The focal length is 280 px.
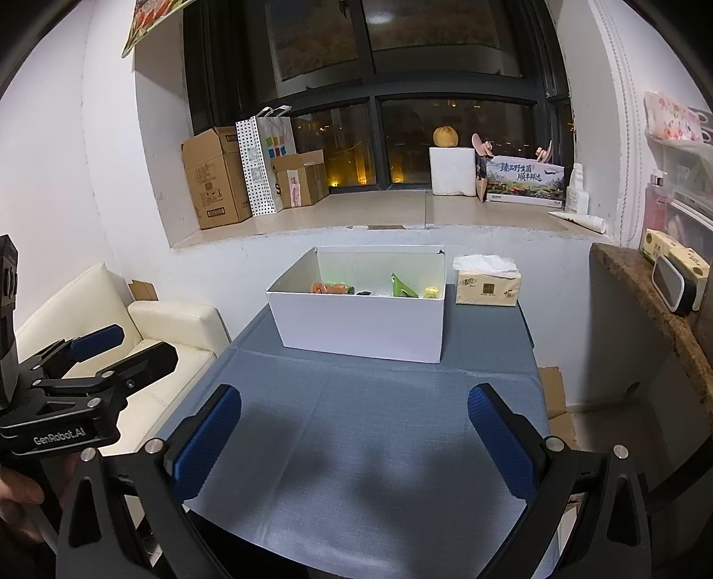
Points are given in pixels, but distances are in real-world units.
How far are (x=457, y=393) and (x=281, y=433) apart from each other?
0.254 meters

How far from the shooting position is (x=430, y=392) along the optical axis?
0.372 metres

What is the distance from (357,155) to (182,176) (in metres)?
0.746

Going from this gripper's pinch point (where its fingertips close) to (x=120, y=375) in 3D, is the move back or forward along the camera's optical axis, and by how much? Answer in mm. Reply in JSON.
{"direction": "back", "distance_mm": 31}

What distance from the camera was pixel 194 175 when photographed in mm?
867

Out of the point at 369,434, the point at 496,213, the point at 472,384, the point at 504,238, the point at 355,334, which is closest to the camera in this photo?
the point at 369,434

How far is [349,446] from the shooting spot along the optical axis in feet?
1.040

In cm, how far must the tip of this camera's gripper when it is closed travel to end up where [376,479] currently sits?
21.8

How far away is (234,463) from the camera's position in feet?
0.989

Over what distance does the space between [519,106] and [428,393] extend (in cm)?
117.6

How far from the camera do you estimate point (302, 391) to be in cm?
40.6

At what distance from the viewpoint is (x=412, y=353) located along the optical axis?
16.49 inches

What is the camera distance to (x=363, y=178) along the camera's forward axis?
111.6cm

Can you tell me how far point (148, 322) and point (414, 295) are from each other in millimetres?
1185

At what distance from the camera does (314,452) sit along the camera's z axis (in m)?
0.314

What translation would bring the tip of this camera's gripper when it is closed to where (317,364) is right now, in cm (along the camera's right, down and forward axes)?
(-5.7, 5.8, 32.6)

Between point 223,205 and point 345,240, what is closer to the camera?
point 345,240

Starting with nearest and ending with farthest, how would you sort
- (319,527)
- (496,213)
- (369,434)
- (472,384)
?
(319,527), (369,434), (472,384), (496,213)

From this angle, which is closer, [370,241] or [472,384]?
[472,384]

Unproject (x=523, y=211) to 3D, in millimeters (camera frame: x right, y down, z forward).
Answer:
(526, -295, 679)

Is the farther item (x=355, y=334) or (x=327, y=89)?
(x=327, y=89)

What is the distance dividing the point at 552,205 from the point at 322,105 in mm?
992

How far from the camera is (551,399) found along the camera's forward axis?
655mm

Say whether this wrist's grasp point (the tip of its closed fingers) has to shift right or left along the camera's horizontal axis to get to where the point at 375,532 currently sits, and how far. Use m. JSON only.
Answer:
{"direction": "right", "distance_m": 0.024}

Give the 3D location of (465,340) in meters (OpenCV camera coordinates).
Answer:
(0.201, 0.056, 0.451)

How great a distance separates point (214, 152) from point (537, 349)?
1.293 meters

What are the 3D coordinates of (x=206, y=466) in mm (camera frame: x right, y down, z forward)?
(-51, 55, 74)
